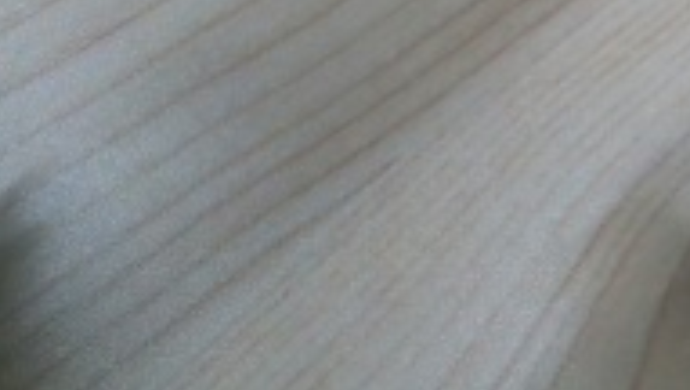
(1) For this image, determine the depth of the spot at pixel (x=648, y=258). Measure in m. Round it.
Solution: Around 0.10 meters.
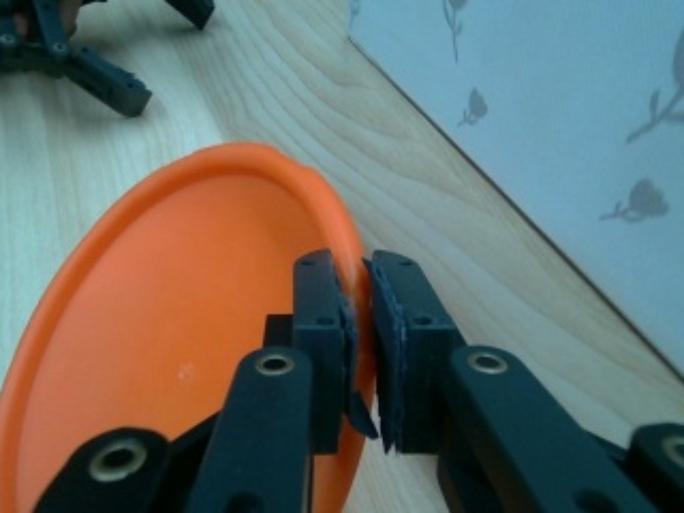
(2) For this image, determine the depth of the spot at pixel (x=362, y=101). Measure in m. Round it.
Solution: Around 0.25 meters.
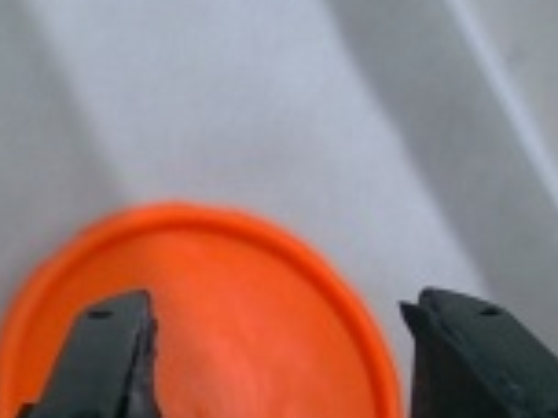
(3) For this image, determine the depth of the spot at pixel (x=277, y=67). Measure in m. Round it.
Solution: Around 0.34 meters.
